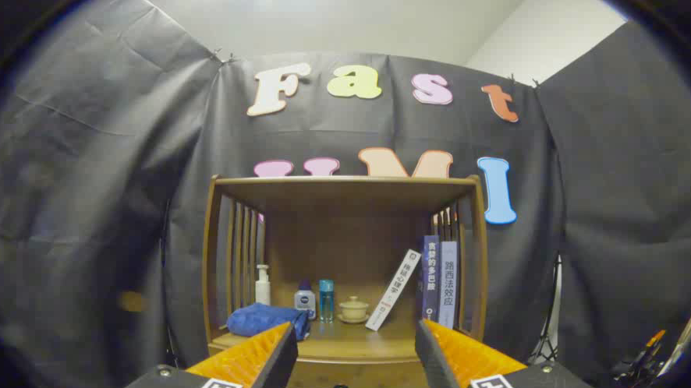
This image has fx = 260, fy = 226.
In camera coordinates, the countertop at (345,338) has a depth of 48.2 centimeters.
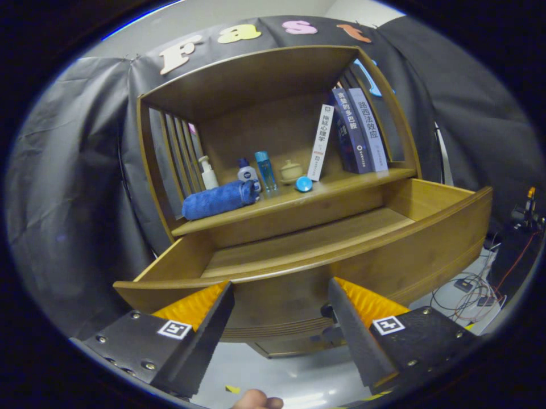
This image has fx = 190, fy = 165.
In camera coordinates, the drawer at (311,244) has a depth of 37.7 centimeters.
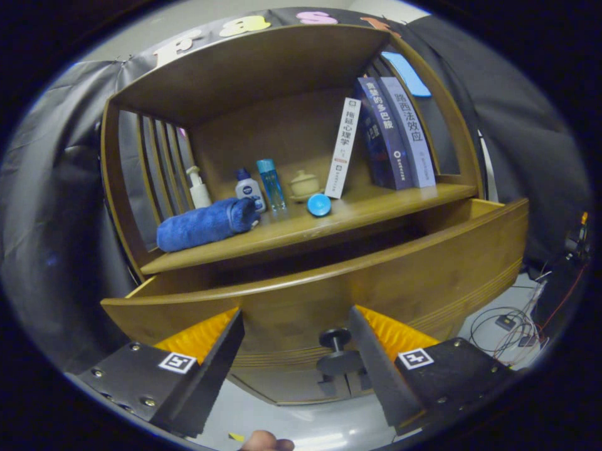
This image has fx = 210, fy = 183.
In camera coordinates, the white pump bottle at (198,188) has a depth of 45.5 centimeters.
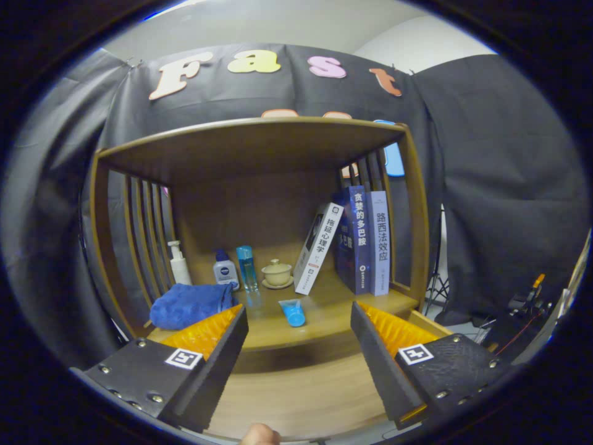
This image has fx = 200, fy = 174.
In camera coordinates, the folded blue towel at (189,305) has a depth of 30.7 centimeters.
